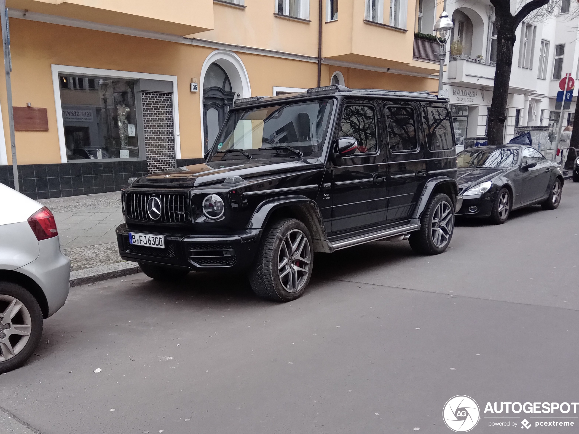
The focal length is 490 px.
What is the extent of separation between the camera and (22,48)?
10206 mm

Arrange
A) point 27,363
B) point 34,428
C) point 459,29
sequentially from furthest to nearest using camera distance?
point 459,29
point 27,363
point 34,428

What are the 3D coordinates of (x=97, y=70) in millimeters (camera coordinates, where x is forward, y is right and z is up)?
(11400, -4473, 3415)

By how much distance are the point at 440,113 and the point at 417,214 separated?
1598mm

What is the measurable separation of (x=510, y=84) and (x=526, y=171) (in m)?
18.7

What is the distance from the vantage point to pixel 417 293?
511 centimetres

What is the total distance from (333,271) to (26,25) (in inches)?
339

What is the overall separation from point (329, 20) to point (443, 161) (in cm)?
1117

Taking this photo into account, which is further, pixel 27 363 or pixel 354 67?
pixel 354 67

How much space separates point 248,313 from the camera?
4570 millimetres

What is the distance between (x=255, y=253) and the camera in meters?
4.48

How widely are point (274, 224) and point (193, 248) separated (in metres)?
0.81

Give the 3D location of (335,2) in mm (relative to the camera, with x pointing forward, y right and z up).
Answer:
(16453, 1531, 7203)

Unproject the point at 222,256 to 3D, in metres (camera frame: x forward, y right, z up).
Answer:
(4.38, -0.60, -0.35)

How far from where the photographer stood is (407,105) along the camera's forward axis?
634cm

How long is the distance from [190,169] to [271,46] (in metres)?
11.0

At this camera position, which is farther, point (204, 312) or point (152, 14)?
point (152, 14)

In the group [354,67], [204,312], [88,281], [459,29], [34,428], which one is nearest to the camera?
[34,428]

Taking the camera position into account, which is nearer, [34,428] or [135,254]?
[34,428]

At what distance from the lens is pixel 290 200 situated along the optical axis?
471cm

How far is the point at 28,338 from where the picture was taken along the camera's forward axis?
3577 mm

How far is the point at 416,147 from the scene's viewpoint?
253 inches

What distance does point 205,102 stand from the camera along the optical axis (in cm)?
1410
